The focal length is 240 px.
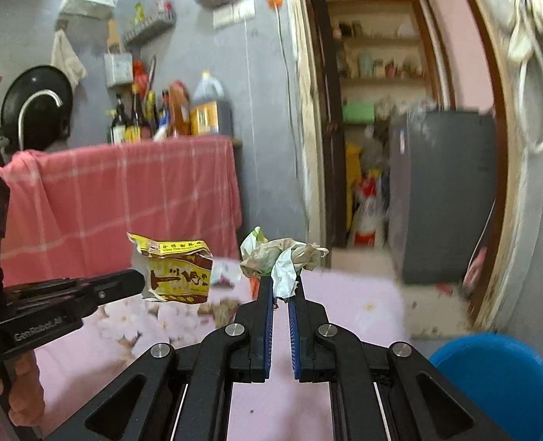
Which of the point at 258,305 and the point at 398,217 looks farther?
the point at 398,217

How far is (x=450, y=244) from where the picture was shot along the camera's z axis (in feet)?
2.976

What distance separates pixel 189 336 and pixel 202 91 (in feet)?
2.426

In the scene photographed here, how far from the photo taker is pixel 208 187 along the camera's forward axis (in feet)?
2.035

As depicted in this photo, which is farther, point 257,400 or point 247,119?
point 247,119

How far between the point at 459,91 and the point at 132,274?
6.123 ft

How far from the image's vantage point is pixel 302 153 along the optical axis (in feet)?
2.340

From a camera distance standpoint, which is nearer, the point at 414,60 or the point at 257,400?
the point at 257,400

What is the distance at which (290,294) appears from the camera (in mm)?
104

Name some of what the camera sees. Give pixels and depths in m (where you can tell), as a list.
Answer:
- big oil jug [207,110]: 0.691 m
- blue bin [506,382]
- yellow snack wrapper [175,273]: 0.174 m

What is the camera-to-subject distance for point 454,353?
0.773ft

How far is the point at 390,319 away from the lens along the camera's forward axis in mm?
237

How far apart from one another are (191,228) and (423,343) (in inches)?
35.09

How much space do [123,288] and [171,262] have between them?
0.143 ft

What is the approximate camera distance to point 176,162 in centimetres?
50.6

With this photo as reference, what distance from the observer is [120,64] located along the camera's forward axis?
0.689 metres

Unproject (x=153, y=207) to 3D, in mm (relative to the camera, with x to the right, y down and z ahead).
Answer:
(-248, -28, 464)

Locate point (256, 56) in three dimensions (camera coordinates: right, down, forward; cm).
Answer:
(-5.4, -54.1, 65.7)
